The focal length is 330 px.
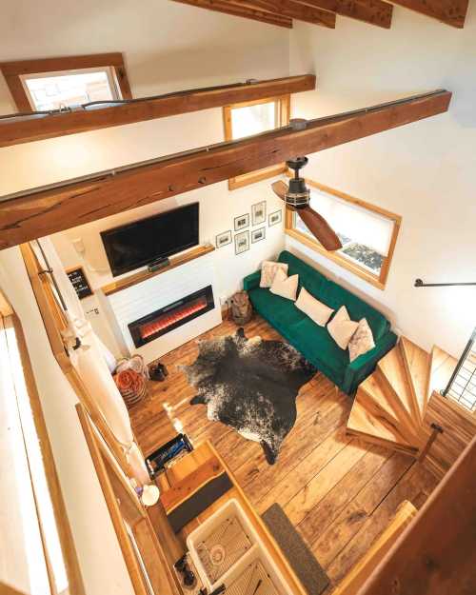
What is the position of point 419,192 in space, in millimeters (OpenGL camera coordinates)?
(1891, 1092, -3443)

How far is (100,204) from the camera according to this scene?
1646 mm

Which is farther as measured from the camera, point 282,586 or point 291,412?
point 291,412

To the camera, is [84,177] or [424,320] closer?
[84,177]

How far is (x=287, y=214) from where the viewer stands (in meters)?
5.31

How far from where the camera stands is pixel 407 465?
3533 mm

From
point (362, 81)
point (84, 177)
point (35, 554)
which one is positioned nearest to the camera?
point (35, 554)

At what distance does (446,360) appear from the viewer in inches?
149

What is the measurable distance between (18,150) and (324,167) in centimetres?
343

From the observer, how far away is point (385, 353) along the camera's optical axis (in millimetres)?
4230

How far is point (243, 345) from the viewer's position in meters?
5.06

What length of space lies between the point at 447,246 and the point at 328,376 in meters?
2.07

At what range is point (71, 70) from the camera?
2850 millimetres

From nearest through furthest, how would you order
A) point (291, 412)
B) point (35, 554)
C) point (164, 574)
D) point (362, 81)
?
point (35, 554) < point (164, 574) < point (362, 81) < point (291, 412)

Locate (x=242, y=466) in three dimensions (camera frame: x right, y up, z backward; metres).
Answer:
(0.05, -1.88, -3.67)

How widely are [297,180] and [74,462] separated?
6.73ft

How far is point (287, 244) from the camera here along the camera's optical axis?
18.5 ft

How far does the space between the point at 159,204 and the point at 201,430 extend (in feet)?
9.10

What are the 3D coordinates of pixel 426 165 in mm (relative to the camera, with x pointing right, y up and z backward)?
(1879, 1316, -3283)

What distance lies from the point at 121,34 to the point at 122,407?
3216mm

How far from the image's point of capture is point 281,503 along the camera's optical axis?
336 cm

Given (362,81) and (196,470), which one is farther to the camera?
(362,81)

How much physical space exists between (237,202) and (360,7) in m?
2.38
